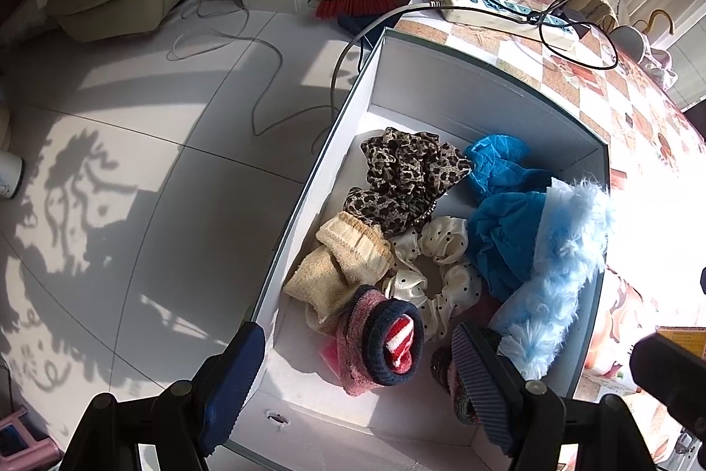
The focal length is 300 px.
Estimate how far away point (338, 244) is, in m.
0.189
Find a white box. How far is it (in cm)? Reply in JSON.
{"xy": [415, 463], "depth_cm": 18.0}
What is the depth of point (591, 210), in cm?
12.7
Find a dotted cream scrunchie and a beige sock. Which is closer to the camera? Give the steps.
Dotted cream scrunchie: pixel (439, 271), depth: about 23.0 cm
Beige sock: pixel (336, 266), depth: about 18.9 cm
Depths: 18.9 < 23.0
Answer: beige sock
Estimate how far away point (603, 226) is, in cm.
13.1
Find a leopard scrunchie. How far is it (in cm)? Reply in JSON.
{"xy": [405, 178], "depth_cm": 21.4}
